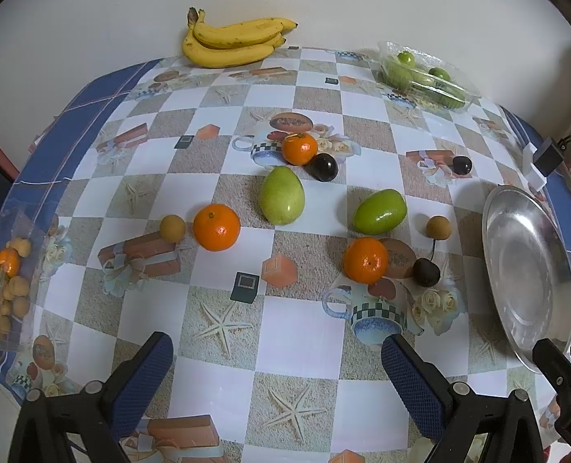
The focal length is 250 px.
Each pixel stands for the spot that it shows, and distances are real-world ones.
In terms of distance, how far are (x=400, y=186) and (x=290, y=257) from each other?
0.488 ft

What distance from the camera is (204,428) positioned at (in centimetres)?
14.6

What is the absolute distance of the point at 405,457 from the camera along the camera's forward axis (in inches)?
5.01

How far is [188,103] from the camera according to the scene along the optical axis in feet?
1.067

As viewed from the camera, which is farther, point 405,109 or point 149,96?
point 149,96

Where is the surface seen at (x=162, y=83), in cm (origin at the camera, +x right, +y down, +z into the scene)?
(-22.2, -28.5, 36.9)

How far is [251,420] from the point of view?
0.152 metres

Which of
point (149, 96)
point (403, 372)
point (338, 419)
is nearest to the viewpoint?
point (403, 372)

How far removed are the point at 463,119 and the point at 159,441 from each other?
60.9cm

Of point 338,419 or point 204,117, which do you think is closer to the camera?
point 338,419

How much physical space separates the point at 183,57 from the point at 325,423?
65.4 cm

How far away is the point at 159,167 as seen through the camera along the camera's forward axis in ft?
0.876

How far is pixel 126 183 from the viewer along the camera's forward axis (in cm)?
25.9

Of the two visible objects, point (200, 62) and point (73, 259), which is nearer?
point (73, 259)

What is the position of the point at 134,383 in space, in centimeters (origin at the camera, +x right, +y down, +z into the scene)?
(-5.3, 5.2, 6.4)

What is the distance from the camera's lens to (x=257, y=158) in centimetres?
27.0

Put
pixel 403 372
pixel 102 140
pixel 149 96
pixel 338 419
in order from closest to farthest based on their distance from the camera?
pixel 403 372 < pixel 338 419 < pixel 102 140 < pixel 149 96

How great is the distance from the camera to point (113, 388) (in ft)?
0.184

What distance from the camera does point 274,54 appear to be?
40.9cm

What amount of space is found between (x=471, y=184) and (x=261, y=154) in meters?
0.273

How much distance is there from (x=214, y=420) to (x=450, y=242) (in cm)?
28.0

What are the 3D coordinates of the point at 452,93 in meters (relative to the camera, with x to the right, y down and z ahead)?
(0.284, -0.244, 0.311)

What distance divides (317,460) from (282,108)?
39.0cm
